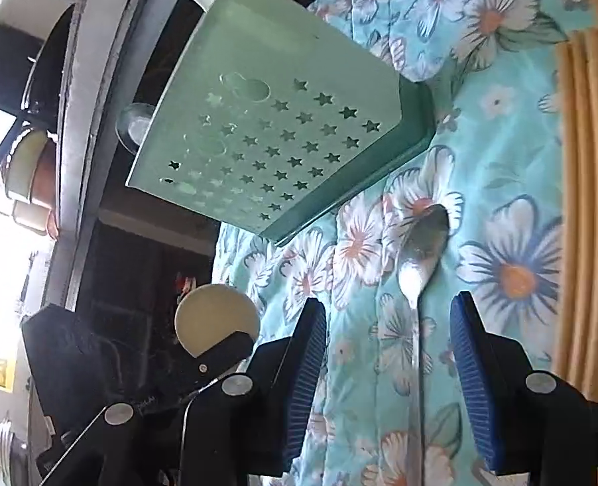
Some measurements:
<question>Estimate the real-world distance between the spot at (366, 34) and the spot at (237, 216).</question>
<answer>8 inches</answer>
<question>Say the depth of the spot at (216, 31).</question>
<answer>7 inches</answer>
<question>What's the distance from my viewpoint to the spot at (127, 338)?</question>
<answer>59 inches</answer>
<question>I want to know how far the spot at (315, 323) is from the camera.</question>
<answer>4 inches</answer>
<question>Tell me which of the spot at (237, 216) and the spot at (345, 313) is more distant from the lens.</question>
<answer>The spot at (237, 216)</answer>
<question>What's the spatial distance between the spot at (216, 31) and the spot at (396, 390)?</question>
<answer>8 inches</answer>
